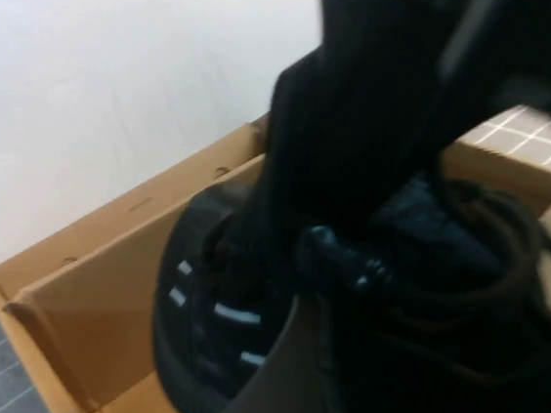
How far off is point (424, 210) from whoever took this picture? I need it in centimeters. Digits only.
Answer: 13.0
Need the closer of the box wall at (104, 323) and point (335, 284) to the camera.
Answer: point (335, 284)
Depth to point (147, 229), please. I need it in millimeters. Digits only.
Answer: 424
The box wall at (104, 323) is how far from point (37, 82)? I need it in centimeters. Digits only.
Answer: 24.2
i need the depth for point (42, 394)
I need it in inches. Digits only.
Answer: 12.2
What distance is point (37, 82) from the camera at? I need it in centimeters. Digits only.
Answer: 54.0
